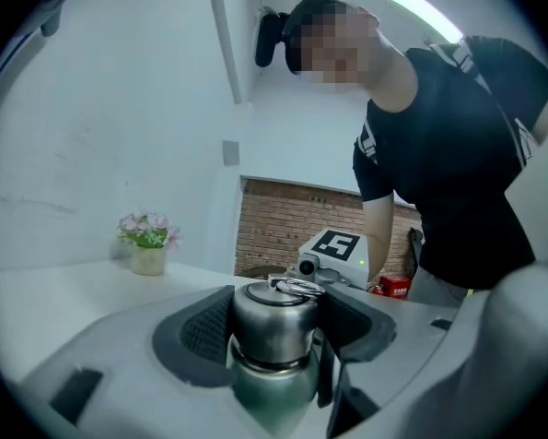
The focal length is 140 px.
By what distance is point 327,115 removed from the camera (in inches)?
52.82

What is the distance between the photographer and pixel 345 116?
135.7 cm

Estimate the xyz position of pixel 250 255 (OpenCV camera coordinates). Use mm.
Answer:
(-231, 356, 1355)

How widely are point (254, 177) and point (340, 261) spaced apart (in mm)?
1237

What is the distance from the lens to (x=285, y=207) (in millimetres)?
1400

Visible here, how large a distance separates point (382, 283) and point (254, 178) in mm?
1906

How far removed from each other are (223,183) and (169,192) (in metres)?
0.647

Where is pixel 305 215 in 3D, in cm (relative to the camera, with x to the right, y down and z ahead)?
(32.2, -4.3, 140.2)

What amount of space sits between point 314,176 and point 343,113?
1.010 meters

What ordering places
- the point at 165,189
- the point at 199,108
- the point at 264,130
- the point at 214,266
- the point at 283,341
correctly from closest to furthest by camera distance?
the point at 283,341
the point at 165,189
the point at 199,108
the point at 214,266
the point at 264,130

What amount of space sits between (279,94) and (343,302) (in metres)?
2.009

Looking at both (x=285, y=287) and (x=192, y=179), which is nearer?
(x=285, y=287)

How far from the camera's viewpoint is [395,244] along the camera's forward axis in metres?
1.391

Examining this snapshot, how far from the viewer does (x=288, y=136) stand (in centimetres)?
129.5

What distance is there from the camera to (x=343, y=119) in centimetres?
135.2

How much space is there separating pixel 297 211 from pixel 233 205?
0.630 m

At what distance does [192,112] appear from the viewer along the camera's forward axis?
584mm

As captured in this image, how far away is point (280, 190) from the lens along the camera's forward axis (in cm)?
140.7

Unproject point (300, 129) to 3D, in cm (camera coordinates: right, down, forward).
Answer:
(28.2, -95.9, 131.1)

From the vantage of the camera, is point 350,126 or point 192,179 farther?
point 350,126

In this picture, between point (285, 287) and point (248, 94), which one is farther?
point (248, 94)

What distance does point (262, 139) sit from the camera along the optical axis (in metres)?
1.274

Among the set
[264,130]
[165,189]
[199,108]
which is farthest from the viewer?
[264,130]
